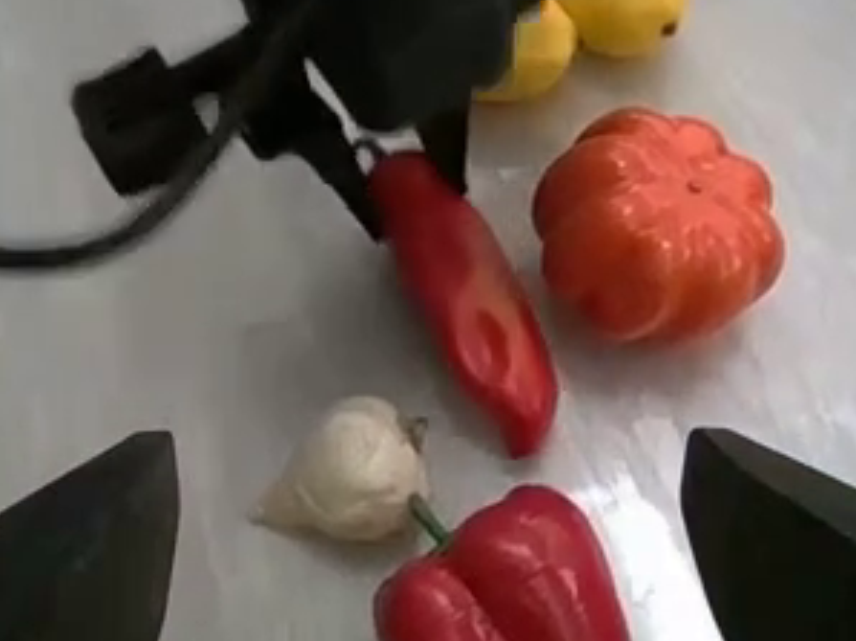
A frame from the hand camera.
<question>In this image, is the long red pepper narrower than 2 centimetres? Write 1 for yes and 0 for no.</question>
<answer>0</answer>
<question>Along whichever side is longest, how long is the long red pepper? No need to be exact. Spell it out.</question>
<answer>Eleven centimetres.</answer>
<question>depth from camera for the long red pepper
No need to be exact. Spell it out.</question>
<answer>Thirty-two centimetres.</answer>
